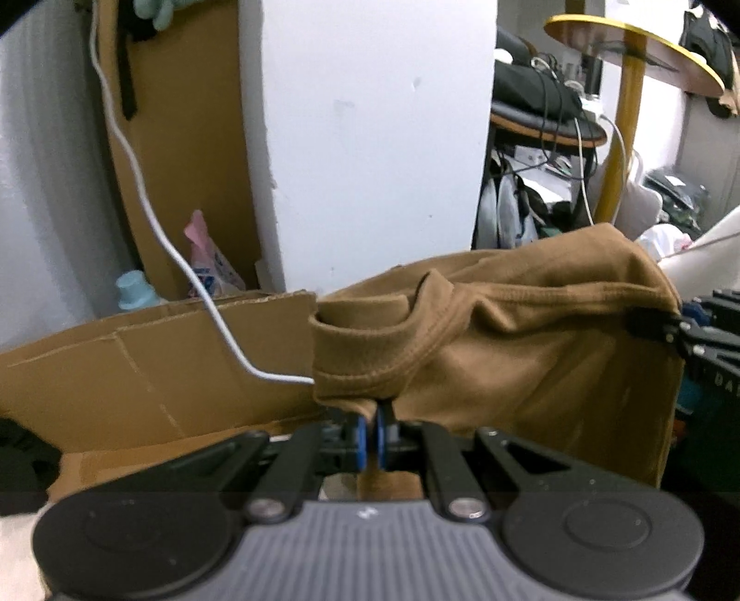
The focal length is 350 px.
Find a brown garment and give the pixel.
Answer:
(532, 352)

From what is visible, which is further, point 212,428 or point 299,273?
point 212,428

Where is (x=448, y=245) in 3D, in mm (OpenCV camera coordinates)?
(104, -102, 418)

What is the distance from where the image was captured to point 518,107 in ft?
1.451

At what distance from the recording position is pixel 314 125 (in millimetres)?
270

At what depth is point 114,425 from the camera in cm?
39.7

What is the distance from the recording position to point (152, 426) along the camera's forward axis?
0.423m

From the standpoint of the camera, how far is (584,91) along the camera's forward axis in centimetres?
129.5

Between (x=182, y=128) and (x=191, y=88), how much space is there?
0.074 metres

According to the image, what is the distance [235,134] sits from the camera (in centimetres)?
49.8

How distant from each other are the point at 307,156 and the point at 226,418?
1.220 feet

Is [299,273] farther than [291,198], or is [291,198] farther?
[299,273]

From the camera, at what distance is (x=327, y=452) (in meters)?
0.094

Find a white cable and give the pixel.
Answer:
(153, 217)

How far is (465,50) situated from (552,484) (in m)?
0.385

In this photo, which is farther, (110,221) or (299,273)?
(110,221)

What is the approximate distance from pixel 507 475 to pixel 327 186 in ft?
1.007

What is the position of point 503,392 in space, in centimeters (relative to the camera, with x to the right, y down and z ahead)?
(7.3, 3.6, 17.0)

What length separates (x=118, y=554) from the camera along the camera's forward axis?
37mm
